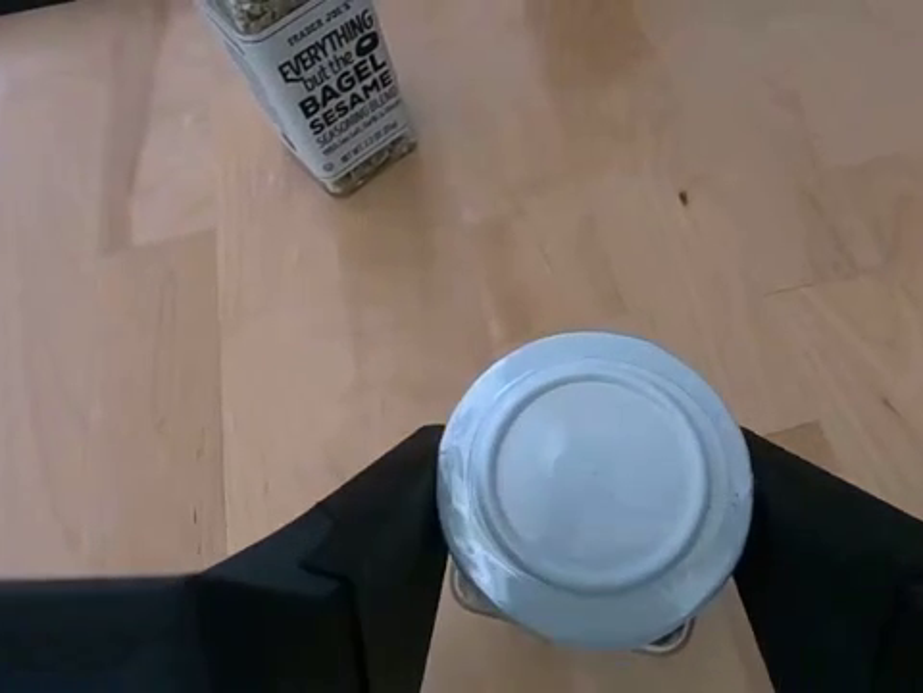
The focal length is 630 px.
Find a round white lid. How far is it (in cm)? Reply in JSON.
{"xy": [597, 482], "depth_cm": 8.5}
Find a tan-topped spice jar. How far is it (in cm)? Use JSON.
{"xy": [306, 45], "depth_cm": 18.5}
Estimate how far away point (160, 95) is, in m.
0.270
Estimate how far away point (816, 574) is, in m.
0.071
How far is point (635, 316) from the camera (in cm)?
21.2
